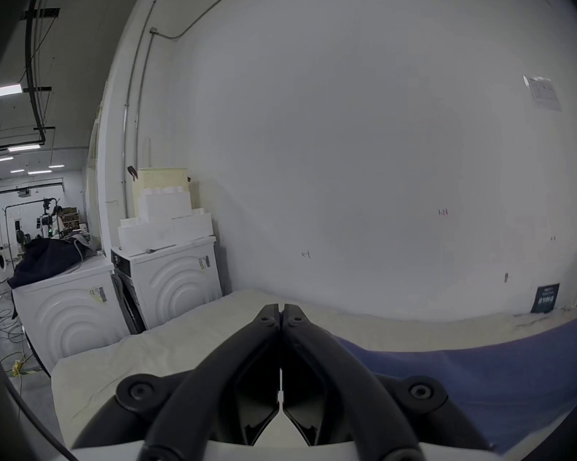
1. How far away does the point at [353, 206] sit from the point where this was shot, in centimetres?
86.2
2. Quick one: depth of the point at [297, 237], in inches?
41.3
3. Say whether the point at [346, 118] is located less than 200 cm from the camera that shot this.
Yes
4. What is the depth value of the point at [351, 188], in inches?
33.5
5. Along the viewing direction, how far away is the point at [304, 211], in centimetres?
100.0
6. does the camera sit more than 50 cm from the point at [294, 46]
Yes
